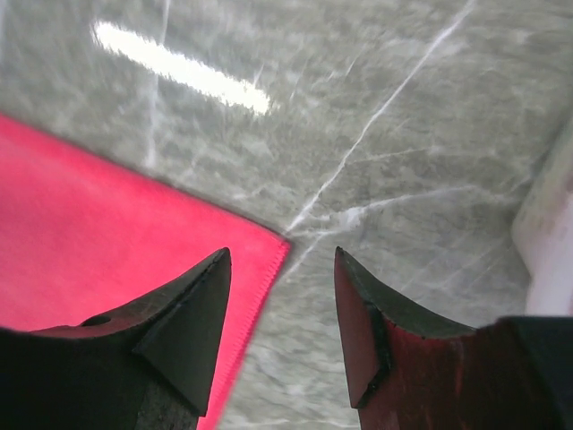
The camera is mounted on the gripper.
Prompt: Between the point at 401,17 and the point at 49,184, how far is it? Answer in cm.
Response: ~25.9 centimeters

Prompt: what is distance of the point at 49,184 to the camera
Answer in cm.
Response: ~24.8 centimeters

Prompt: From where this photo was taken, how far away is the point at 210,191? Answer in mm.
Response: ~239 millimeters

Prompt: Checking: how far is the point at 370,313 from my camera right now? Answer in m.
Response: ~0.080 meters

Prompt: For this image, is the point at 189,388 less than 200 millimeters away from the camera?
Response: yes

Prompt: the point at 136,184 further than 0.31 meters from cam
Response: no

